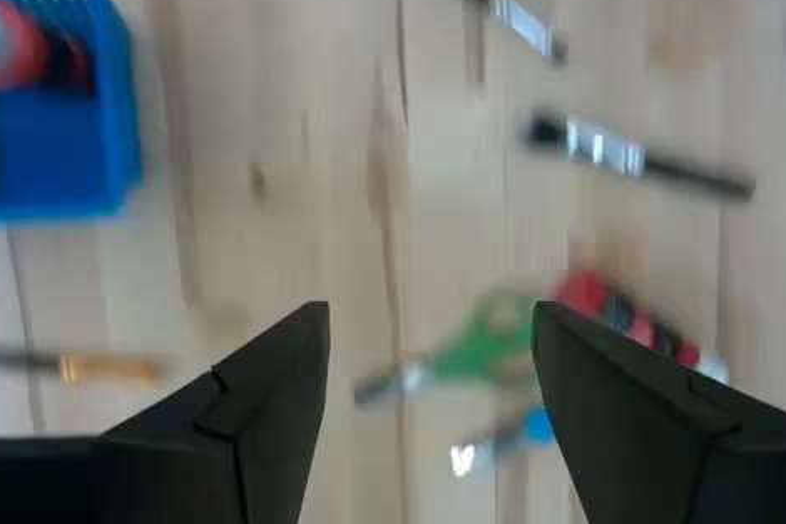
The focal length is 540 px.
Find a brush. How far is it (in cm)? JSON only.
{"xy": [557, 133], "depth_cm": 29.0}
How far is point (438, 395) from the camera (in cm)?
31.5
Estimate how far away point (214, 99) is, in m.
0.293
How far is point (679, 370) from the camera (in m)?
0.075
